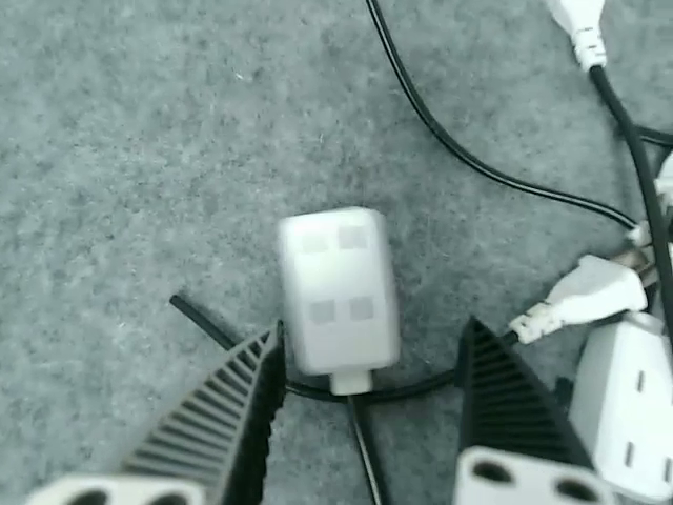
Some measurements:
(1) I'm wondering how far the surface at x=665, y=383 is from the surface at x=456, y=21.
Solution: ~149 millimeters
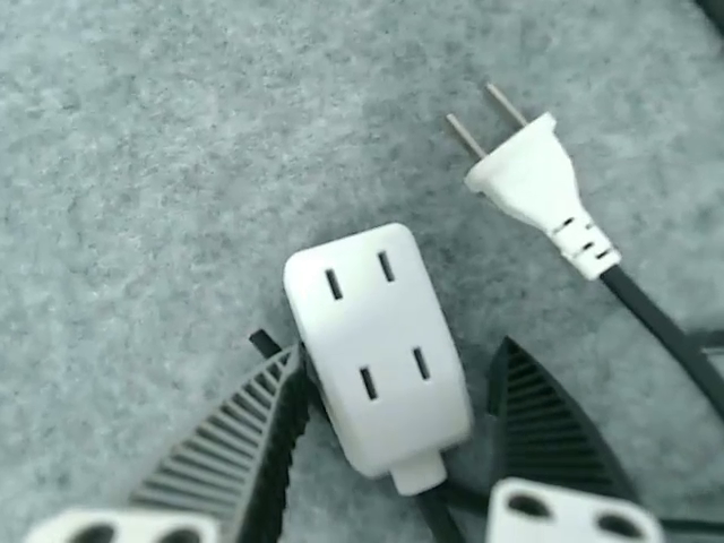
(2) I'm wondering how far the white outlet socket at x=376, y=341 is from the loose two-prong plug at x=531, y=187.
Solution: ~52 millimeters
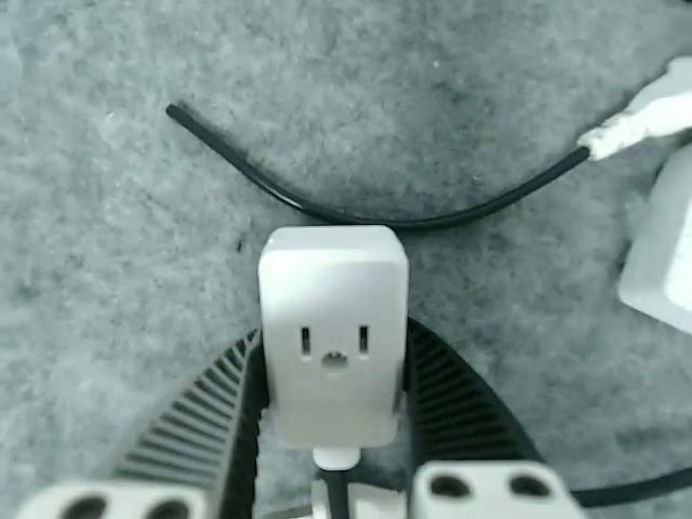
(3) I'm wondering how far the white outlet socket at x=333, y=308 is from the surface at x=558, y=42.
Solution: ~104 millimeters
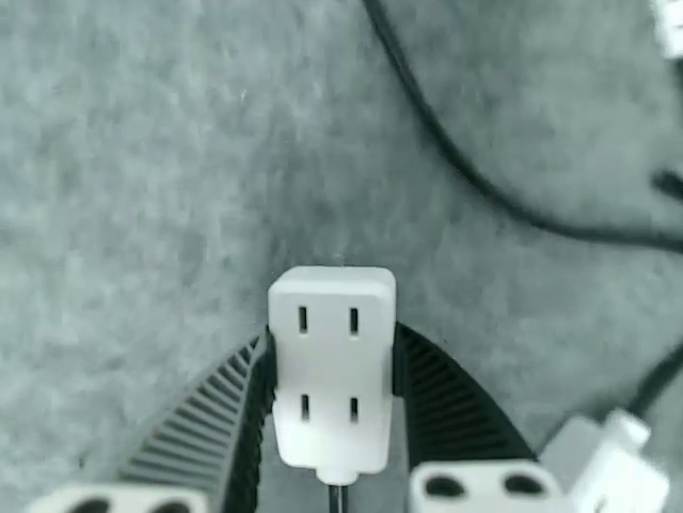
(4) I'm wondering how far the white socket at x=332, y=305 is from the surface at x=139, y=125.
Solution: ~65 millimeters
